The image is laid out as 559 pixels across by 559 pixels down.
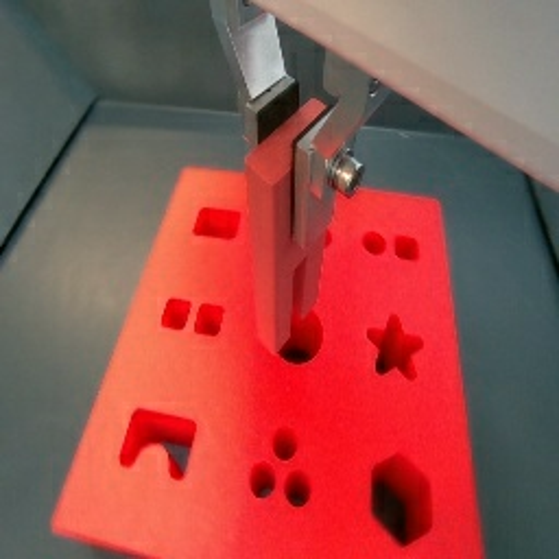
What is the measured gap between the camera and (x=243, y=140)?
1.346 feet

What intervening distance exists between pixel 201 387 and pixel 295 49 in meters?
0.310

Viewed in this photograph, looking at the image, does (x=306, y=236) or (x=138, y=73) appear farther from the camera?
(x=138, y=73)

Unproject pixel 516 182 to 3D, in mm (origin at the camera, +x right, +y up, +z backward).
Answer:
(266, 80, -369)

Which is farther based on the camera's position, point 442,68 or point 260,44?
point 260,44

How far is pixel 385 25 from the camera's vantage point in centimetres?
7.0

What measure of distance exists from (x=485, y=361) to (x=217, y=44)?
372 millimetres

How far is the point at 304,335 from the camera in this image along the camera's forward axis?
0.842ft

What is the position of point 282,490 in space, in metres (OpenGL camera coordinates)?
(0.005, -0.088, -0.189)

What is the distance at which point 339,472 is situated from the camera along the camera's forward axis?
0.193m

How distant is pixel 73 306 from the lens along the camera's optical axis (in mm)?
307

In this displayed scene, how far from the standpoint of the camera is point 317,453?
0.649 feet

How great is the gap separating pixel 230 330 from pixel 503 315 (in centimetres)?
23.7

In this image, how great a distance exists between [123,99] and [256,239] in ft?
1.305

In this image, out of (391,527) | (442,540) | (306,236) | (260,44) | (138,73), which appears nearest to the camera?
(260,44)

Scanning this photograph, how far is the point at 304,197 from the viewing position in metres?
0.128

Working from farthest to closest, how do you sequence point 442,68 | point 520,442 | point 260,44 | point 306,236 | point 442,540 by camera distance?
point 520,442
point 442,540
point 306,236
point 260,44
point 442,68

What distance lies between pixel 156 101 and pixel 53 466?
0.342 meters

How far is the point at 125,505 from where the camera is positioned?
187 millimetres

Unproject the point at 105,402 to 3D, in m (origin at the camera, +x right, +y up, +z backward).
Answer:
(-0.106, -0.059, -0.214)

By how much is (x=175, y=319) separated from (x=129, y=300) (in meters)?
0.079

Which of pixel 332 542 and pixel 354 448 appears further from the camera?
pixel 354 448

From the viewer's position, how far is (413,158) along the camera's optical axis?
390 mm
